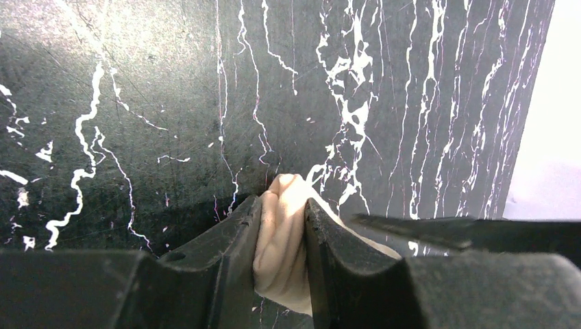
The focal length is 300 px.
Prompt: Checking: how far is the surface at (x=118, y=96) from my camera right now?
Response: roughly 10.1 cm

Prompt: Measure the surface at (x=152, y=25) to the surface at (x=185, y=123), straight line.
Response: roughly 3.6 cm

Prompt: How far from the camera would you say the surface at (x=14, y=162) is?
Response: roughly 8.7 cm

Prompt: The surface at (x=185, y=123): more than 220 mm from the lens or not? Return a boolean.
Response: false

